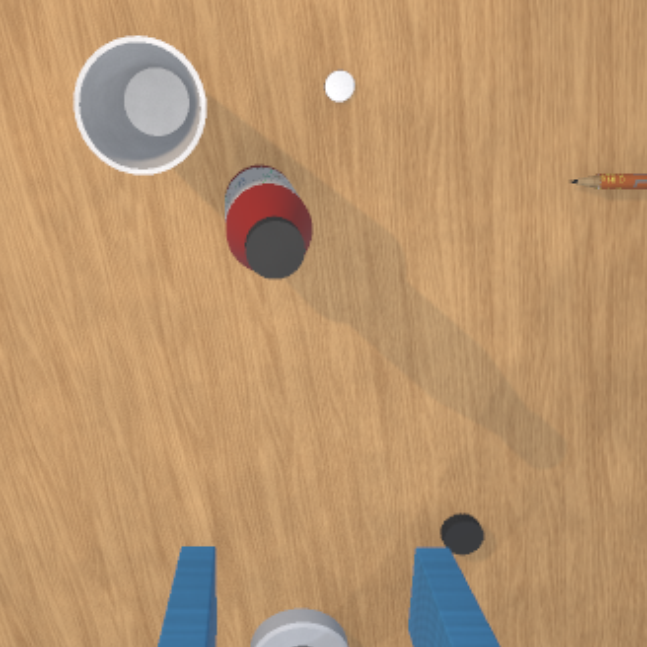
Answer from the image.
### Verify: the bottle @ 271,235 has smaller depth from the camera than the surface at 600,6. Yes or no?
Yes

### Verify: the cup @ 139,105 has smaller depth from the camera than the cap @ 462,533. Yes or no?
Yes

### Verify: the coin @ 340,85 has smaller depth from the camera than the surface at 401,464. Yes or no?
Yes

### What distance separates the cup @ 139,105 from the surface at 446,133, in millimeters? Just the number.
214

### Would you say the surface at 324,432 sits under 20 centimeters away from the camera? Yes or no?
No

